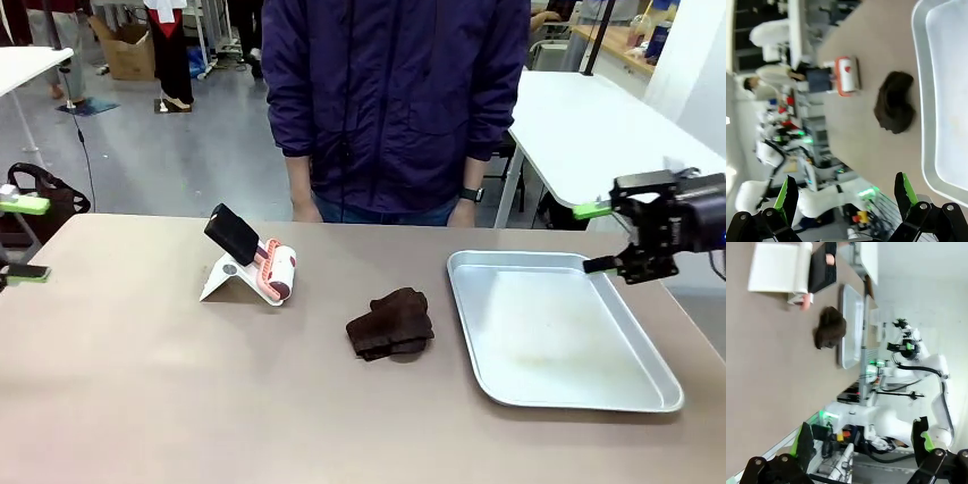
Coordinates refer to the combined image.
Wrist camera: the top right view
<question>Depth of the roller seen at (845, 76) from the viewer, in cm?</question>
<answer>That's 58.1 cm.</answer>
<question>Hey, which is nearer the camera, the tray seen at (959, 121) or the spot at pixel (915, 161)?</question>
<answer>It's the tray seen at (959, 121).</answer>
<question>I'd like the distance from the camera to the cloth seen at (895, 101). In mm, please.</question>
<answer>I'd say 402 mm.</answer>
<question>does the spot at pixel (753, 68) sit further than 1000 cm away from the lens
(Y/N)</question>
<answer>N.</answer>
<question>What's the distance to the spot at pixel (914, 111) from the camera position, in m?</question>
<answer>Its depth is about 0.381 m.</answer>
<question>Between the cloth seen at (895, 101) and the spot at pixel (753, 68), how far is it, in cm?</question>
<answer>It's about 583.5 cm.</answer>
